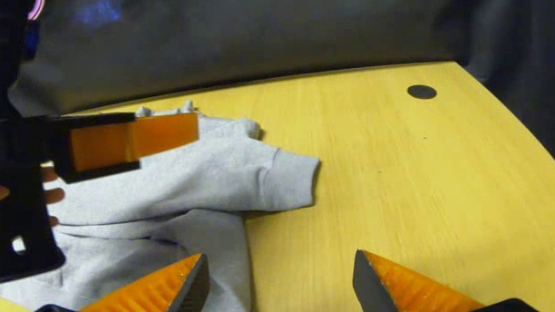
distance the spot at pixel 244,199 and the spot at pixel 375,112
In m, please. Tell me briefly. distance from the spot at pixel 244,199 to the spot at pixel 375,112 is roughly 0.266 metres
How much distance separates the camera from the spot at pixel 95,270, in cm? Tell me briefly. Relative to the camera, the spot at pixel 95,270 sits at a depth of 27.3 centimetres.
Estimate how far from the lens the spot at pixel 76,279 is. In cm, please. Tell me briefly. The camera is separated from the spot at pixel 76,279 by 26.3 centimetres.
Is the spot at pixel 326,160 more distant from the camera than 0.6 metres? no
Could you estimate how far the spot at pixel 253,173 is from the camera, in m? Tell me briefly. The spot at pixel 253,173 appears at a camera distance of 0.344 metres.
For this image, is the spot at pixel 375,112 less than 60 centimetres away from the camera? yes
